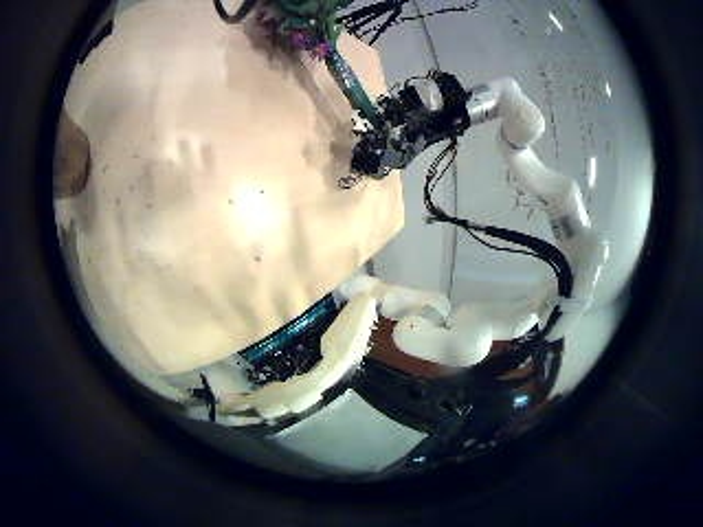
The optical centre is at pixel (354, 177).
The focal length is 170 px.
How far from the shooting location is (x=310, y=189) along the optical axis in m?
0.357

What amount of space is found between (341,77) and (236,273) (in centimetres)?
41.1

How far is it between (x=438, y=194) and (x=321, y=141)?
92.2cm

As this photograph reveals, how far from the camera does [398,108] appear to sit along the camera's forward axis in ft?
0.938

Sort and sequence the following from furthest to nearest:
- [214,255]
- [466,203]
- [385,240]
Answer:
[466,203] → [385,240] → [214,255]

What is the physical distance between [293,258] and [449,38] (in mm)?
1336

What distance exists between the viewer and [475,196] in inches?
34.44

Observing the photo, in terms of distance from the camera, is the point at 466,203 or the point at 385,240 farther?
the point at 466,203

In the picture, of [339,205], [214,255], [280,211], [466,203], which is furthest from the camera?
[466,203]

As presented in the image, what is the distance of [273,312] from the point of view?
26.1cm

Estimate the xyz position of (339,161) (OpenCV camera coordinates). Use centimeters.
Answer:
(-3.7, -4.3, 42.6)

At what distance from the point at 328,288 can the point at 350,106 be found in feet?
1.654

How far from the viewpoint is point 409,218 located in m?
1.177

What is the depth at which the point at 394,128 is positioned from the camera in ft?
1.040

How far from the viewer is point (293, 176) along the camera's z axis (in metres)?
0.327

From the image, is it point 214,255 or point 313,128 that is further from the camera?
point 313,128

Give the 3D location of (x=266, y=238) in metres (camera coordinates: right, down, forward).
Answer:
(-0.161, 0.112, 0.276)

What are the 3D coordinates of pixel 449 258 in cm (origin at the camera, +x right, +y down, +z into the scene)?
(70.5, 59.3, 105.0)

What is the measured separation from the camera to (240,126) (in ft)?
0.811

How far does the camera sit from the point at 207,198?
205 mm

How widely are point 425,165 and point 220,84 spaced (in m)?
1.075

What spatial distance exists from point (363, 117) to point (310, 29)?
20.3 cm

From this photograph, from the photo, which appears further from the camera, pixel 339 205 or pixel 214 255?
pixel 339 205
